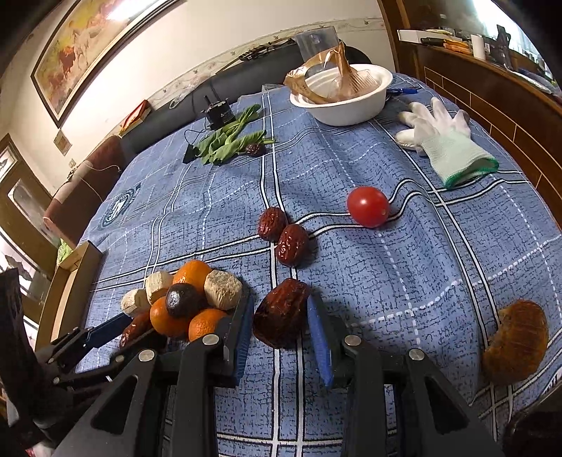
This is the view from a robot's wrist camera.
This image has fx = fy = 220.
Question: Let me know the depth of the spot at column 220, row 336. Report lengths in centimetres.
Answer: 8.0 cm

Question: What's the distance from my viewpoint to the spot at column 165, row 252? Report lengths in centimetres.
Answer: 22.1 cm

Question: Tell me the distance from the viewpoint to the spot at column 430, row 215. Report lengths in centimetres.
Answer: 11.6 cm

